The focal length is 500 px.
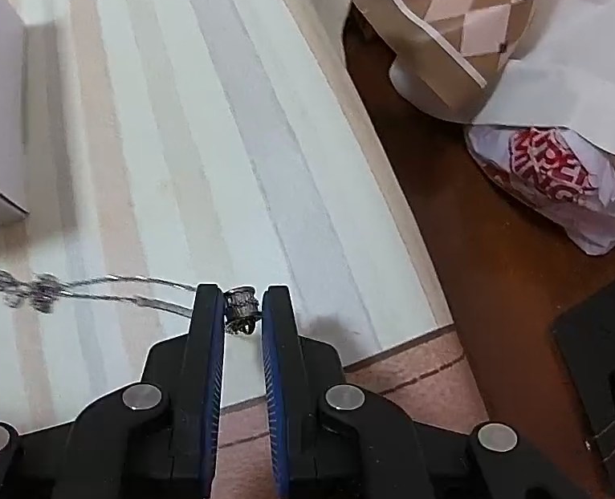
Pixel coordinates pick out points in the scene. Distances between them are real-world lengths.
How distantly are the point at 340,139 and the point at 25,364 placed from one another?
0.140 metres

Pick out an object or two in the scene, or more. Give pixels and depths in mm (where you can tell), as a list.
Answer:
- plastic bag (557, 175): 440 mm
- silver chain necklace (83, 290)

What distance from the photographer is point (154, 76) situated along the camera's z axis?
18.8cm

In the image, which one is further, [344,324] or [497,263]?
[497,263]

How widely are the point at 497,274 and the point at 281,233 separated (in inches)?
19.43

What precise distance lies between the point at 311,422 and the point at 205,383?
0.019 m

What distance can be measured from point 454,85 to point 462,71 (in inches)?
0.74

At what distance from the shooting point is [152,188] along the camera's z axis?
17.2cm

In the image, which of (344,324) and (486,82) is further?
(486,82)

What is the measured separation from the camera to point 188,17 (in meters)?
0.197

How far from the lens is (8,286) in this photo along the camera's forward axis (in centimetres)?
16.5

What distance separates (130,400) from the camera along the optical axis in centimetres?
7.4

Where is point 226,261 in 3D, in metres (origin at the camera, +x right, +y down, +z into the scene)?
(-0.026, 0.004, 0.161)

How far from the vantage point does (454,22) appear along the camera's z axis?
19.00 inches

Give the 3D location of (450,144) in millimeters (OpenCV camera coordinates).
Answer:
(198, -138, 646)

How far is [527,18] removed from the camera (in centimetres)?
47.6

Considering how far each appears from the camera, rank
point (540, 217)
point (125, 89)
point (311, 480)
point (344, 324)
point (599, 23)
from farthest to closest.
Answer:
point (540, 217) > point (599, 23) > point (125, 89) > point (344, 324) > point (311, 480)

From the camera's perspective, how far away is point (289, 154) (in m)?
0.171
